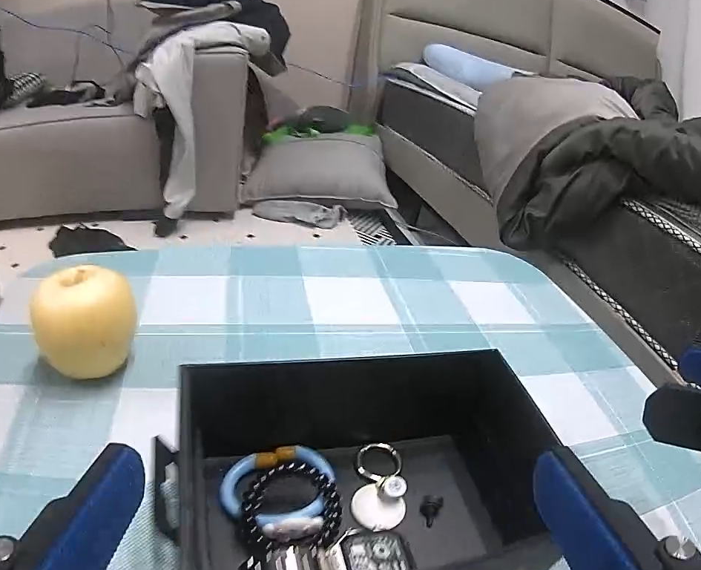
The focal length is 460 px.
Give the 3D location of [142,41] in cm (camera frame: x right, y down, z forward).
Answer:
(-61.0, -74.5, 113.0)

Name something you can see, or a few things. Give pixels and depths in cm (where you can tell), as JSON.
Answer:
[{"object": "small black stud", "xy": [431, 508], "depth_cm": 22.9}, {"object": "steel watch", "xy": [328, 564], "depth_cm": 18.1}, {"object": "black open box", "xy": [337, 369], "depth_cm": 22.3}, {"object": "yellow apple", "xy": [83, 320], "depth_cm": 23.7}, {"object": "black bead bracelet", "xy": [288, 497]}, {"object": "white disc", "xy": [378, 499], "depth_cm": 22.7}]

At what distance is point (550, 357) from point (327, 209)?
1.079m

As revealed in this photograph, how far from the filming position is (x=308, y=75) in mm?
1764

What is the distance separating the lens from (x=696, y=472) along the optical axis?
26.8 cm

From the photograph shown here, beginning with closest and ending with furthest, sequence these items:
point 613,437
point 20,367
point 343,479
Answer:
point 343,479 → point 20,367 → point 613,437

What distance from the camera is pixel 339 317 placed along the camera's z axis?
14.96 inches

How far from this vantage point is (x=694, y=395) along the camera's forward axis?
0.107m

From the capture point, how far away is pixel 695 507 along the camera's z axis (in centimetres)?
23.7

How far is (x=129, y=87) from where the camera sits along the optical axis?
1.089 metres

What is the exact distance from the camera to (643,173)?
60.9 centimetres

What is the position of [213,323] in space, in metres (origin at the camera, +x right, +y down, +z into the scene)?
(-0.108, 0.029, 0.347)

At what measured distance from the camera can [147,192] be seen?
46.78 inches

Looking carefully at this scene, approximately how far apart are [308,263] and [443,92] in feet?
3.459

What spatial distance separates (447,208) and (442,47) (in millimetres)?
812

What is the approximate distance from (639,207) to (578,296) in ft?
0.691

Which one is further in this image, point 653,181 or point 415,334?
point 653,181

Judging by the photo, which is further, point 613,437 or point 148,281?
point 148,281
